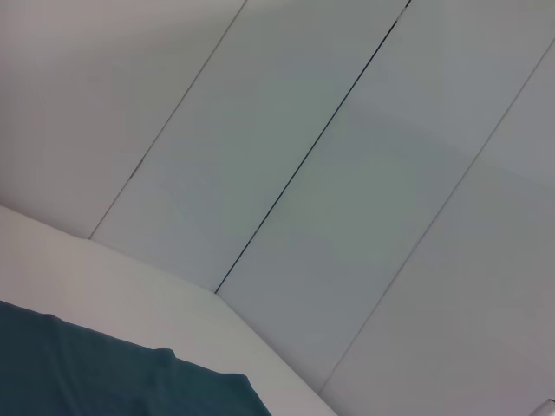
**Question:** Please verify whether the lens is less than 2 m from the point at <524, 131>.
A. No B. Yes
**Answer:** B.

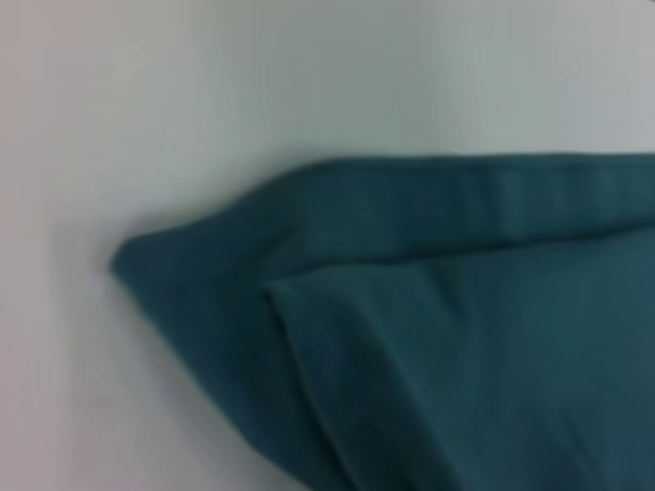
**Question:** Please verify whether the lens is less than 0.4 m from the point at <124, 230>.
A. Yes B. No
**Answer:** A.

